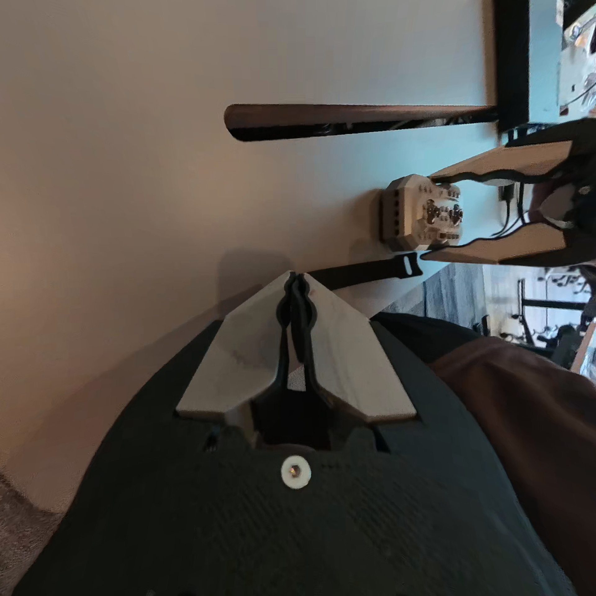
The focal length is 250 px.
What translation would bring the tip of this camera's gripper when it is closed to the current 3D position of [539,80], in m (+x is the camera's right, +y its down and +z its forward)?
(0.350, -0.299, 0.209)

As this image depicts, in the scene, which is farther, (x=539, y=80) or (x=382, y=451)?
(x=539, y=80)

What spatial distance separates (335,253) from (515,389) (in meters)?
0.240

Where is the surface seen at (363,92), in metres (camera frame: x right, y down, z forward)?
(0.055, -0.173, 0.211)

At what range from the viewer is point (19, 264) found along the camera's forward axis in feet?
0.342

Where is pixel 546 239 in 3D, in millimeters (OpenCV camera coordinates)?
(195, -46, 196)

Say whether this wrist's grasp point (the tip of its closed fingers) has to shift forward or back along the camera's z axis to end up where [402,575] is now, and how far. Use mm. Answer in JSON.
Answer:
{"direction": "back", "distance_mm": 114}

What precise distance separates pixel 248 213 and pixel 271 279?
46mm

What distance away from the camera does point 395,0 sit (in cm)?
22.4

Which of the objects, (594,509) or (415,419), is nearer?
(415,419)

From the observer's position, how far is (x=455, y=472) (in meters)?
0.053

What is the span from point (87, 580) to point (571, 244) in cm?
29.3

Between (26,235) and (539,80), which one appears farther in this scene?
(539,80)

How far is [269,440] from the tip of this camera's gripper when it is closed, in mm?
145

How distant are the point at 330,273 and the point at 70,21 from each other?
185 mm

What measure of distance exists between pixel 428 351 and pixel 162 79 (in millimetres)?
366

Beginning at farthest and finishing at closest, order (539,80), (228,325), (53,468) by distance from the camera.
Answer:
1. (539,80)
2. (53,468)
3. (228,325)

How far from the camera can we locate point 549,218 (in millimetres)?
209

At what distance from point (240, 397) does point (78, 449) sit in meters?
0.113

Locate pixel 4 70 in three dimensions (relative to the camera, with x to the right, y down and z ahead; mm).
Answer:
(-115, -89, 98)

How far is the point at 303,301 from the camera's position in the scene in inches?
4.44

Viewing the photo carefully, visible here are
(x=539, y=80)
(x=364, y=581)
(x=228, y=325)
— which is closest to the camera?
(x=364, y=581)

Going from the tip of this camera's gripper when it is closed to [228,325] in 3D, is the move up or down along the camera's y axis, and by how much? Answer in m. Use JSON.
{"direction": "down", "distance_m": 0.025}

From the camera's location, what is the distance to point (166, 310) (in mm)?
137

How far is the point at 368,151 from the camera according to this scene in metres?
0.220

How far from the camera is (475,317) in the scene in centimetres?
222.9

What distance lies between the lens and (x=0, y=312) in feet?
0.334
